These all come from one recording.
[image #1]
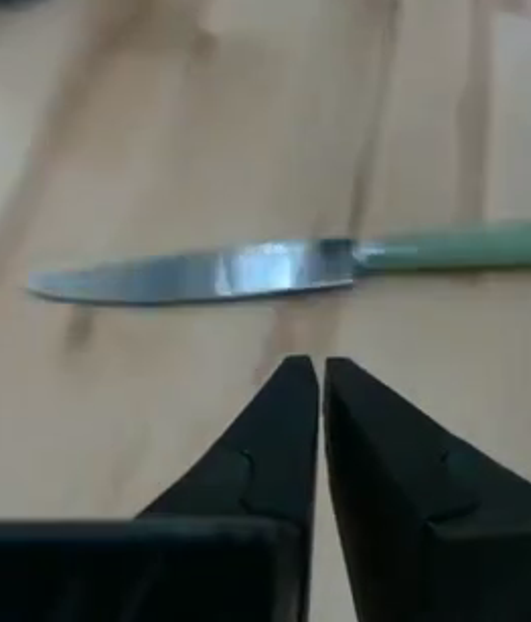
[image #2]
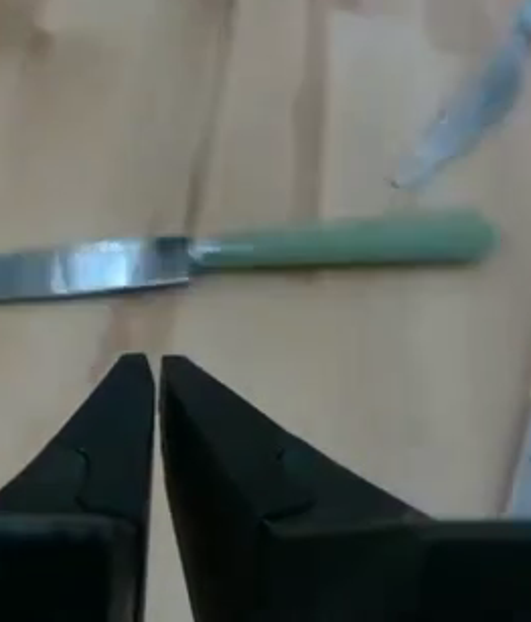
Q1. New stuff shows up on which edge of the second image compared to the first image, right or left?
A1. Right

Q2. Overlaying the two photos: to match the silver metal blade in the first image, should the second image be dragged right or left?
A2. Right

